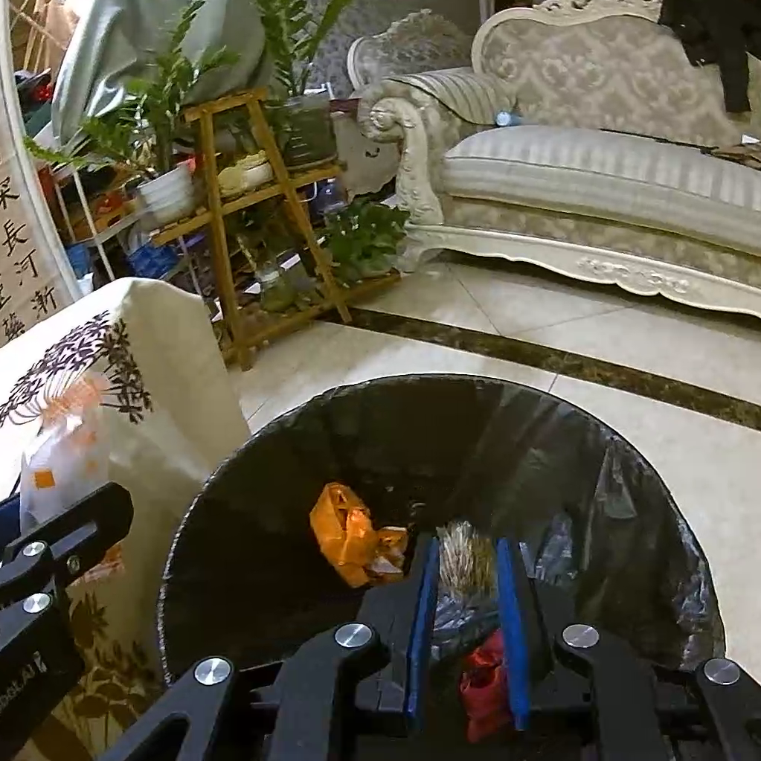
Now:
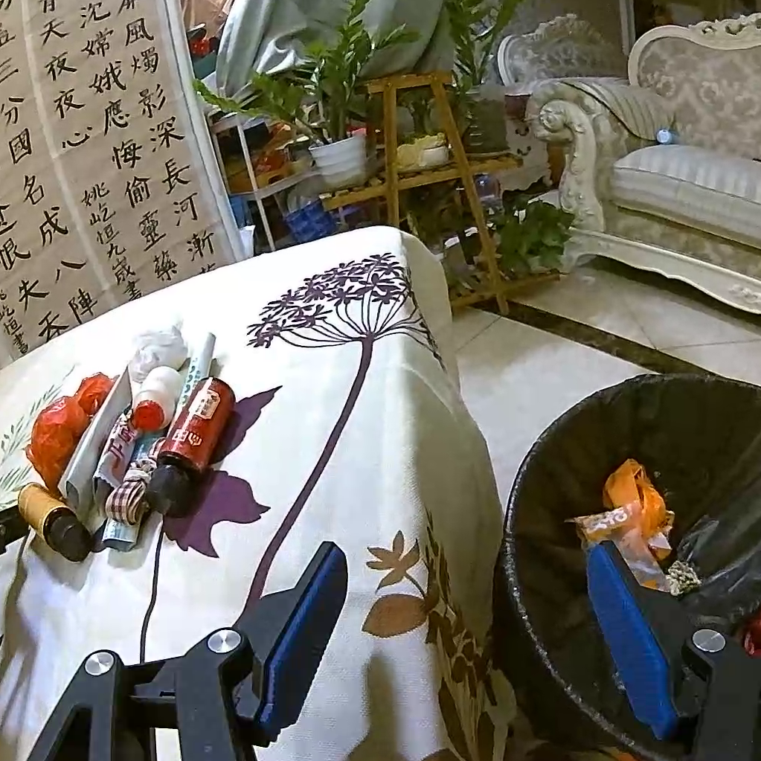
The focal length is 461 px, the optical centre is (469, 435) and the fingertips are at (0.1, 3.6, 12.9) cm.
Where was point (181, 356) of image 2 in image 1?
out of view
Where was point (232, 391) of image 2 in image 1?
out of view
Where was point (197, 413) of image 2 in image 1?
out of view
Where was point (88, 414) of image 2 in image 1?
out of view
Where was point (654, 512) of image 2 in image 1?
[361, 539]
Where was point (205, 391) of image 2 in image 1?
out of view
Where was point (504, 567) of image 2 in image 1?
[158, 616]
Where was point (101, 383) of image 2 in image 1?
out of view
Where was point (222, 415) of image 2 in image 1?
out of view
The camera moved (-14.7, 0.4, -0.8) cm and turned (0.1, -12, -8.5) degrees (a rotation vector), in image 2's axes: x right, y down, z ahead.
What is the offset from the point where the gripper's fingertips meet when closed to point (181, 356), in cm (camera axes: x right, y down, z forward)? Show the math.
Same point in image 1: out of view, so can't triangulate
Depth by eye ≈ 25.7 cm
Right of the camera ≈ -19.0 cm
Down from the camera ≈ -5.2 cm
From the fingertips = (right, down, depth) − fingertips = (-19.0, -5.2, 25.7) − (0.1, 3.6, 12.9) = (-19.1, -8.8, 12.8) cm
Between the fingers? no
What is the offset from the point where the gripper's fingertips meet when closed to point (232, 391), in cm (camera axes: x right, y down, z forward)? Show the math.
Same point in image 1: out of view, so can't triangulate
Depth by eye ≈ 21.4 cm
Right of the camera ≈ -12.2 cm
Down from the camera ≈ -2.3 cm
From the fingertips = (right, down, depth) − fingertips = (-12.2, -2.3, 21.4) − (0.1, 3.6, 12.9) = (-12.3, -5.9, 8.5) cm
Between the fingers? no
